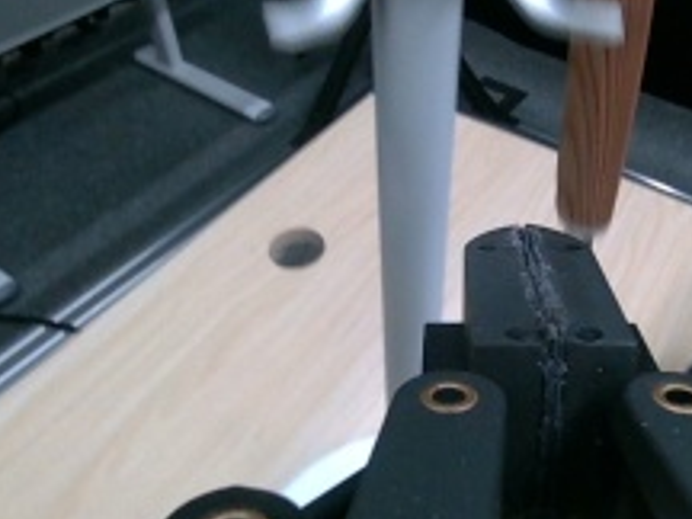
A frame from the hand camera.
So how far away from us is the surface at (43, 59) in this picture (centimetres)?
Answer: 214.5cm.
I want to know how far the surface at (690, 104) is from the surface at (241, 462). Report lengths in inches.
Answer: 58.3in.
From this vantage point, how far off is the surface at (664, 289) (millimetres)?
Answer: 566mm.
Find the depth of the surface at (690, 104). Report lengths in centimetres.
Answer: 156.0cm.
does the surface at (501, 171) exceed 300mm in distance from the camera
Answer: Yes.
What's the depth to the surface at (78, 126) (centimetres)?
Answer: 192.8cm.
